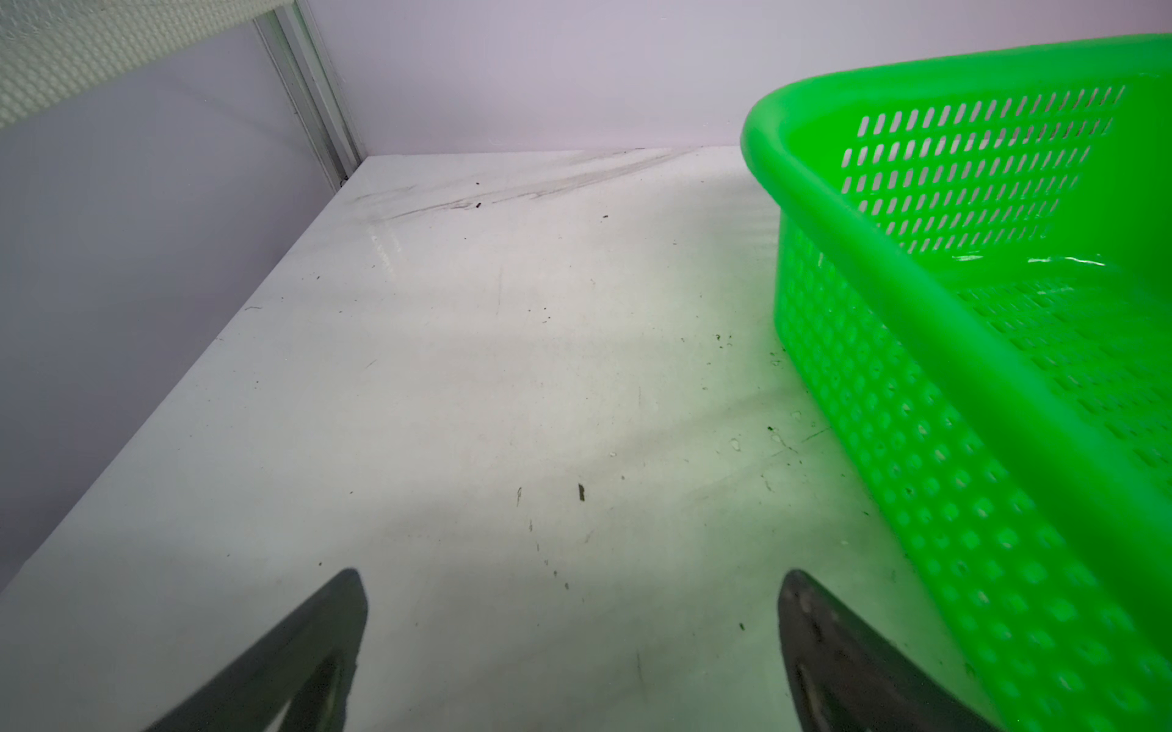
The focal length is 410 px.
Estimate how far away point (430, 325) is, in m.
0.246
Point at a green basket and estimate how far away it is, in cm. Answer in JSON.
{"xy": [966, 181], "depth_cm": 20.7}
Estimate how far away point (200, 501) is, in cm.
18.4
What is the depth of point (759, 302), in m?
0.238
